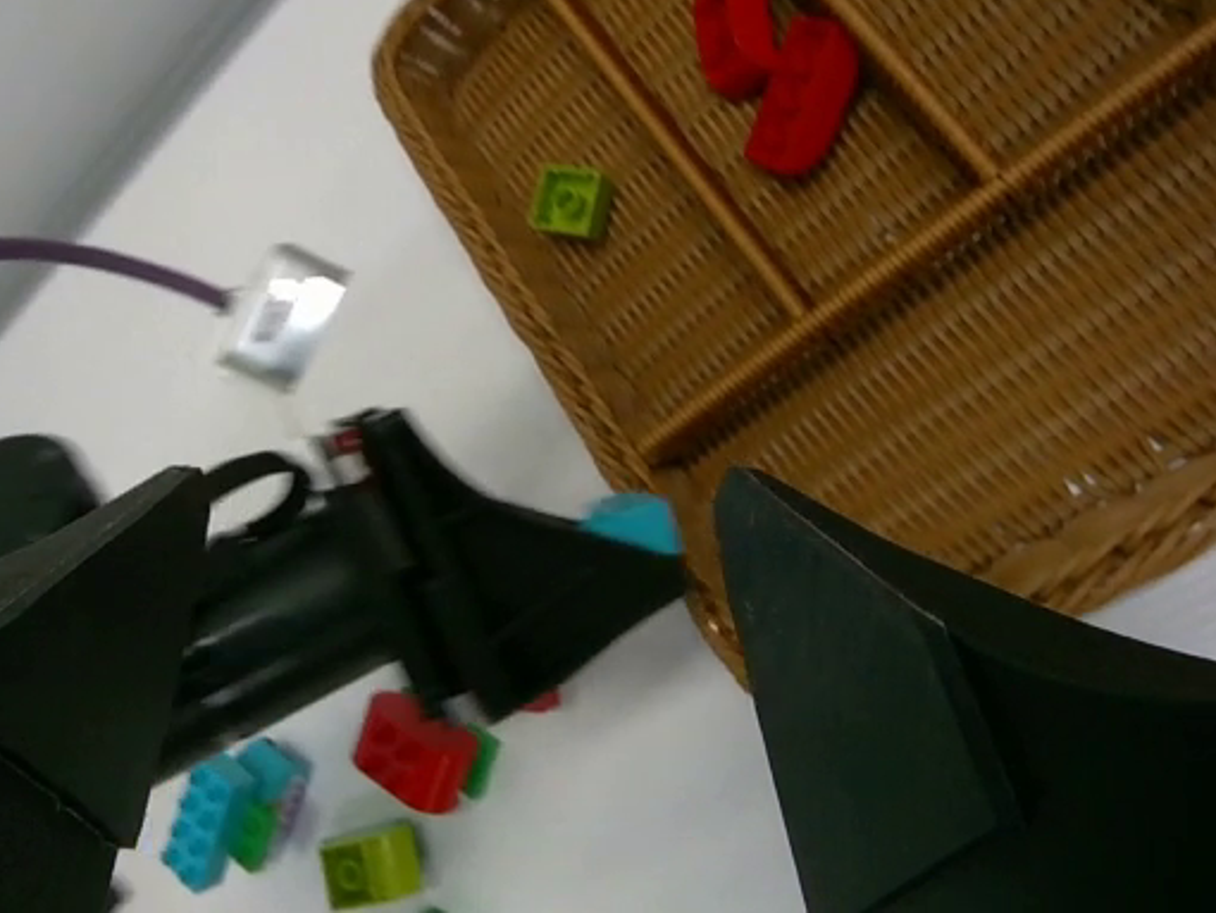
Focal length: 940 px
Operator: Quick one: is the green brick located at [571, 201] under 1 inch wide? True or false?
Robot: False.
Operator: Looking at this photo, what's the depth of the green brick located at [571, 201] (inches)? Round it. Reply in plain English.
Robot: Somewhere near 18 inches.
